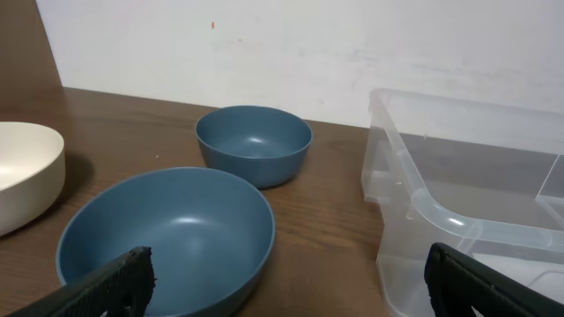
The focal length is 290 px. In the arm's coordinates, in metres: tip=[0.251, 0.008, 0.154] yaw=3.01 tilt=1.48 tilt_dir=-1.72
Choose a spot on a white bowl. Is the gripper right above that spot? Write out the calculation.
White bowl: at (32, 143)
Going straight down, the gripper lands: below the picture
Gap right in the picture ≈ -0.296 m
Gap up in the picture ≈ 0.244 m
Picture right, in the arm's axes = (cos(yaw), sin(yaw)) = (cos(3.01), sin(3.01)) = (-0.991, 0.131)
Picture up, in the arm's axes = (-sin(yaw), cos(yaw)) = (-0.131, -0.991)
Move = gap right × picture right + gap up × picture up = -0.296 × (-0.991, 0.131) + 0.244 × (-0.131, -0.991) = (0.261, -0.281) m
New position = tip + move = (0.251, 0.008) + (0.261, -0.281) = (0.512, -0.273) m
Distance to move = √(0.261² + (-0.281)²) = 0.384 m
Lined up (within 0.02 m)? 0.384 ≥ 0.02, so no
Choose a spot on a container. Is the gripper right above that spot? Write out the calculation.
Container: at (463, 170)
Going straight down, the gripper lands: below the picture
Gap right in the picture ≈ 0.295 m
Gap up in the picture ≈ 0.300 m
Picture right, in the arm's axes = (cos(yaw), sin(yaw)) = (cos(3.01), sin(3.01)) = (-0.991, 0.131)
Picture up, in the arm's axes = (-sin(yaw), cos(yaw)) = (-0.131, -0.991)
Move = gap right × picture right + gap up × picture up = 0.295 × (-0.991, 0.131) + 0.300 × (-0.131, -0.991) = (-0.332, -0.259) m
New position = tip + move = (0.251, 0.008) + (-0.332, -0.259) = (-0.081, -0.251) m
Distance to move = √((-0.332)² + (-0.259)²) = 0.421 m
Lined up (within 0.02 m)? 0.421 ≥ 0.02, so no
